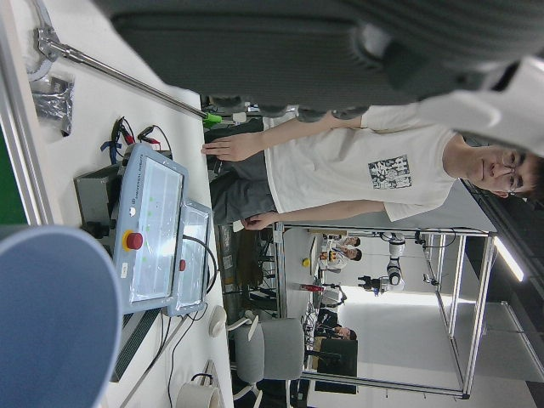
Operator: depth from camera for the surface at [376, 120]
Tell me briefly.
Robot: 44.6 inches.
Operator: What is the depth value of the surface at [242, 147]? Tell me briefly.
Robot: Looks like 43.0 inches.
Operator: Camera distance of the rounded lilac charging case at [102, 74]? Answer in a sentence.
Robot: There isn't a rounded lilac charging case in this view.
Operator: Tell me the distance from the viewpoint to the person at [341, 171]. Tell me briefly.
Robot: Close to 47.4 inches.
